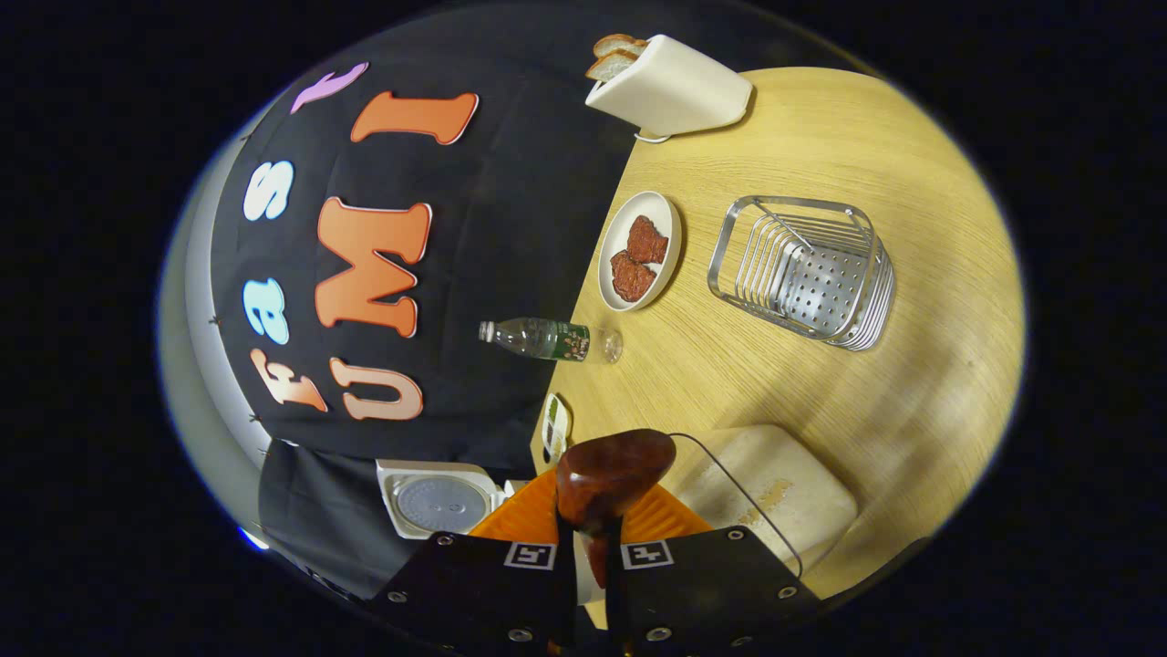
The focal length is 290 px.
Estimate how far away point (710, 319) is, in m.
0.295
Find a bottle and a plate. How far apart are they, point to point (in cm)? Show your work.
Bottle: at (541, 338), depth: about 40.2 cm
Plate: at (645, 203), depth: about 40.2 cm
Offset across the image: about 28.0 cm
Depth offset = 40.2 - 40.2 = 0.0 cm
Total distance = sqrt(offset across the image^2 + depth offset^2) = sqrt(28.0^2 + 0.0^2) = 28.0 cm
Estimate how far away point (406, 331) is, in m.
0.648
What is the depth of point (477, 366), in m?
0.779
